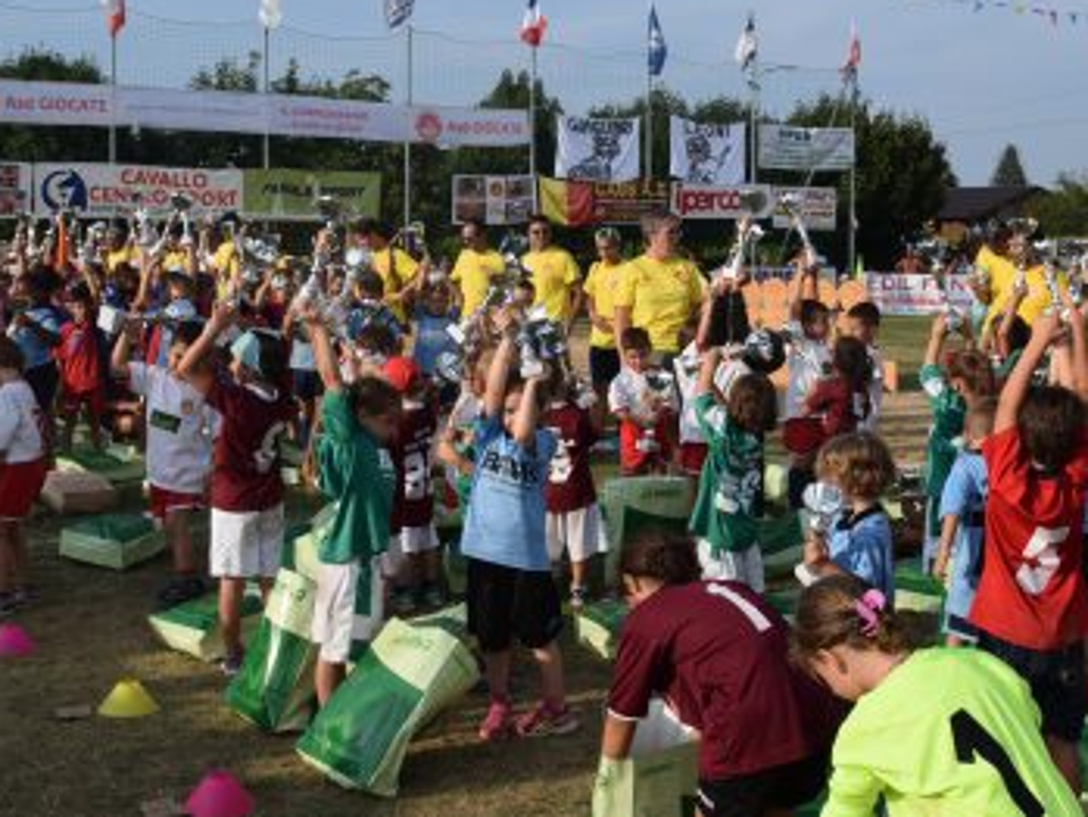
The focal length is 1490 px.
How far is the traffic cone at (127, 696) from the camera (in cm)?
642.2
